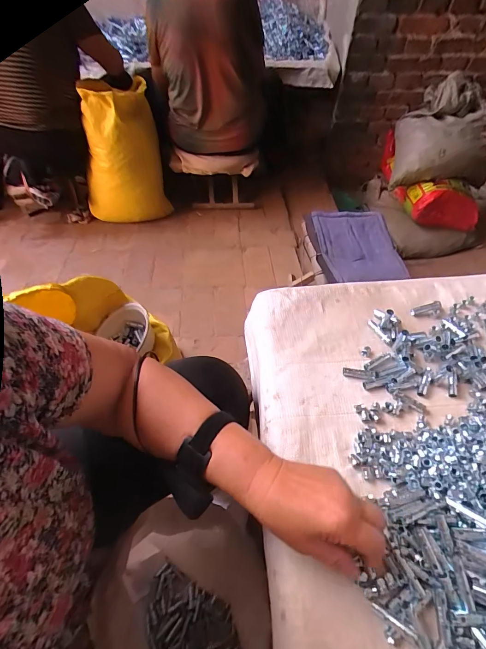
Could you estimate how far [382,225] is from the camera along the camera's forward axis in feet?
3.520

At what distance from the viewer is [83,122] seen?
3.848 ft

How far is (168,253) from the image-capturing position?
1.384m

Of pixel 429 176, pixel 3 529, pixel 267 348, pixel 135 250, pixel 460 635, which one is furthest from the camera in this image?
pixel 429 176

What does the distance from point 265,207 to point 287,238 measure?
0.643 feet

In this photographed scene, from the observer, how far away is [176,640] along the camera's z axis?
663mm

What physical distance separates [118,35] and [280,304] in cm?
165.1

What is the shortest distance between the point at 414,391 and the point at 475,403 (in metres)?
0.078

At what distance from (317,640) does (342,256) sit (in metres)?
0.886

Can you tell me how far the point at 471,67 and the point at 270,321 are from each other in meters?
2.136

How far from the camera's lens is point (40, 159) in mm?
1215

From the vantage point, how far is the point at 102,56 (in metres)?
1.196

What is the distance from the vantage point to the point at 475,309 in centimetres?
55.3

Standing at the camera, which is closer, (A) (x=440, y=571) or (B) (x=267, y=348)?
(A) (x=440, y=571)

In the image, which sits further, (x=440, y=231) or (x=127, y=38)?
(x=440, y=231)

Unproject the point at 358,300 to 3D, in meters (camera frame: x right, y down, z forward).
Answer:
(0.195, -0.041, 0.575)

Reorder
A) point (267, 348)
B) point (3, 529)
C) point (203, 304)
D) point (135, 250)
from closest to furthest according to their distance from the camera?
point (3, 529)
point (267, 348)
point (203, 304)
point (135, 250)

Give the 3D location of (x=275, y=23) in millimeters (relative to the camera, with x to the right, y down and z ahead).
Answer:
(159, -1489, 1694)

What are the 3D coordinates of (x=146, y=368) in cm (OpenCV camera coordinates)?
(-11.8, 5.3, 41.8)

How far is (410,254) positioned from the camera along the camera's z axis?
70.51 inches

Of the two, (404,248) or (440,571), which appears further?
(404,248)

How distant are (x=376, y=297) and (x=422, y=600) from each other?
40.4cm

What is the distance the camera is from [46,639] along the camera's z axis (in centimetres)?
30.1
